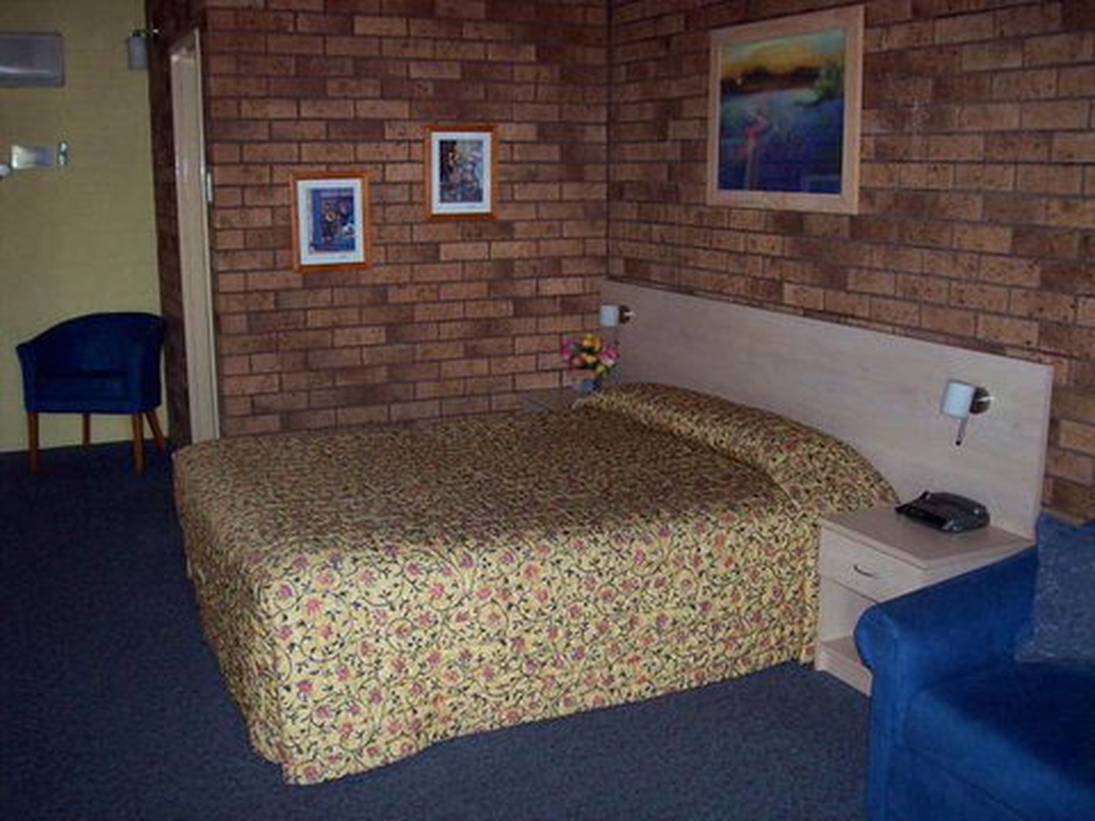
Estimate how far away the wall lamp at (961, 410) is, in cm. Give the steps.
Endpoints: (960, 380), (960, 446)
Physical size ≈ 19.3 cm
Size in pixels = 446 - 380 = 66 px
Focal length ≈ 1140 px
Distance = focal length × physical size / size in pixels = 1140 × 19.3 / 66 = 333.4 cm
